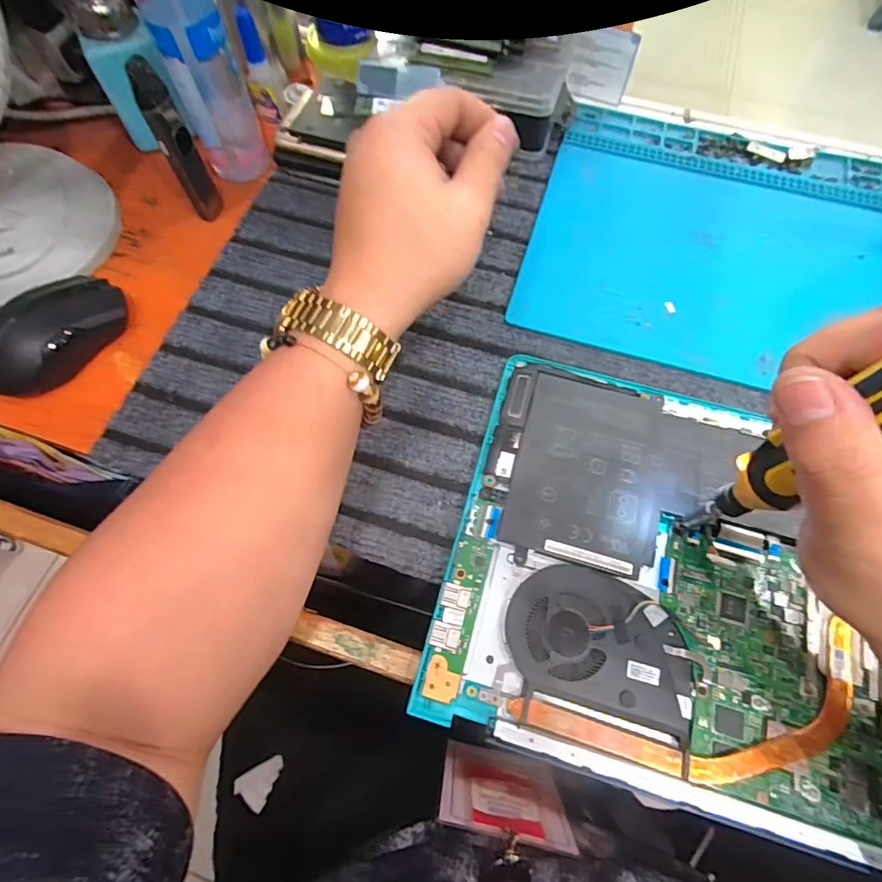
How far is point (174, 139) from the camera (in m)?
0.340
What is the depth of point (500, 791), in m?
0.374
